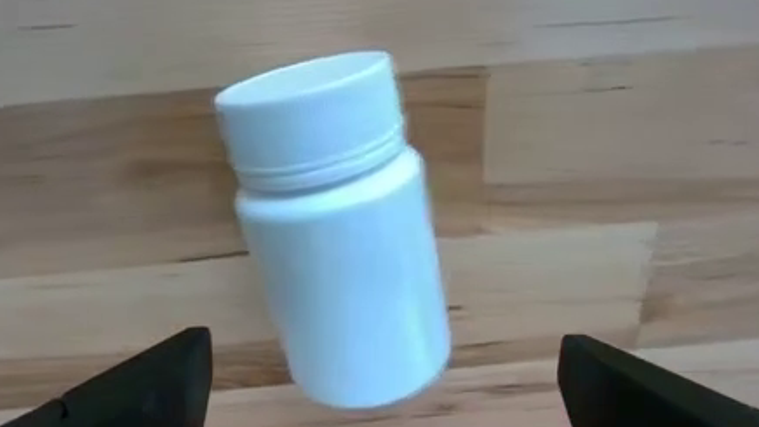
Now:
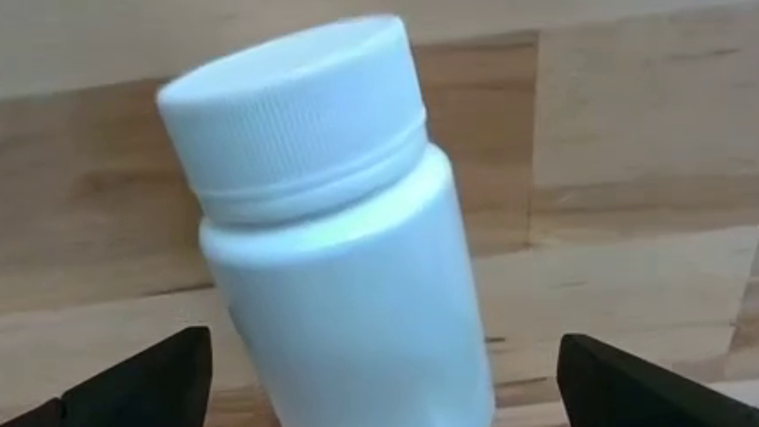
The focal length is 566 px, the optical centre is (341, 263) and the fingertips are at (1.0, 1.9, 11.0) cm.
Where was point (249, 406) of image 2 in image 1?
[253, 361]
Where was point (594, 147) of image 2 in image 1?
[529, 153]
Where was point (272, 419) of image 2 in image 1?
[271, 373]
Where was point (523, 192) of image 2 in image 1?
[475, 186]
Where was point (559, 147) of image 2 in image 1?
[503, 152]
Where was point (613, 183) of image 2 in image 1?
[544, 182]
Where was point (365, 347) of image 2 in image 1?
[354, 286]
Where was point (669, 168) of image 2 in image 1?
[586, 172]
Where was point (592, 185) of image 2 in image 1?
[529, 183]
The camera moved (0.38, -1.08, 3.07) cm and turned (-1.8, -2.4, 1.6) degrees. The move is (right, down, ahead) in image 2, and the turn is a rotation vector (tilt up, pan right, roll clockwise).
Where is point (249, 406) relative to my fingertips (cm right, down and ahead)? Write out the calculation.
Match in image 1: (253, 361)
Lens distortion: small
With the camera's turn undone = (253, 361) rotated by (1.8, 2.4, -1.6) degrees = (280, 344)
Parallax in y = 344 - 406 = -62 px
Pixels from centre = 344 - 263 = 81 px
Depth = (focal length * move down - pixels from centre * move ahead) / parallax = (566 * (-1.08) - 81 * 3.07) / (-62) = (-611.28 - 248.67) / (-62) = -859.95 / (-62) = 13.9 cm
Right of the camera = (x - centre x) * depth / focal length = (249 - 341) * 13.9 / 566 = -2.3 cm
Down from the camera = (y - centre y) * depth / focal length = (406 - 263) * 13.9 / 566 = 3.5 cm
From the fingertips = (right, down, depth) - fingertips = (-2.3, 3.5, 13.9) - (1.0, 1.9, 11.0) = (-3.3, 1.6, 2.9) cm
Between the fingers? no
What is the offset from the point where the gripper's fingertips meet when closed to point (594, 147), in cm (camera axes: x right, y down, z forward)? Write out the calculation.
Match in image 1: (529, 153)
Lens distortion: small
With the camera's turn undone = (529, 153) rotated by (1.8, 2.4, -1.6) degrees = (554, 127)
Parallax in x = 554 - 594 = -40 px
Pixels from centre = 554 - 341 = 213 px
Depth = (focal length * move right - pixels from centre * move ahead) / parallax = (566 * 0.38 - 213 * 3.07) / (-40) = (215.08 - 653.91) / (-40) = -438.83 / (-40) = 11.0 cm
Right of the camera = (x - centre x) * depth / focal length = (594 - 341) * 11.0 / 566 = 4.9 cm
Down from the camera = (y - centre y) * depth / focal length = (147 - 263) * 11.0 / 566 = -2.3 cm
From the fingertips = (right, down, depth) - fingertips = (4.9, -2.3, 11.0) - (1.0, 1.9, 11.0) = (3.9, -4.2, 0.0) cm
Between the fingers? no
